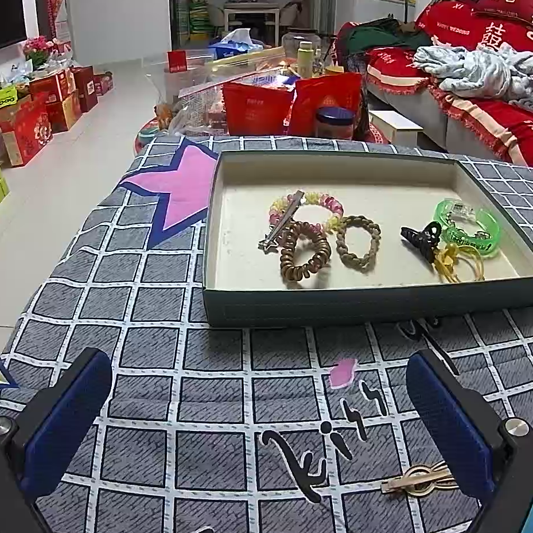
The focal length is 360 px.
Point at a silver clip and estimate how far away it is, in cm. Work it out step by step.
Pixel: (268, 243)
Edges: (263, 251), (303, 194)
Size in pixels = √((303 − 263)² + (251 − 194)²) = 70 px
True size ≈ 6.2 cm
Distance = focal length × true size / size in pixels = 360 × 6.2 / 70 = 31.9 cm
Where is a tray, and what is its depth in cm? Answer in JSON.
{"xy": [399, 191], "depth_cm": 37.2}
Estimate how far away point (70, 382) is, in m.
0.082
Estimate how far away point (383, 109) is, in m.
2.181
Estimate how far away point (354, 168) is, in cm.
38.0
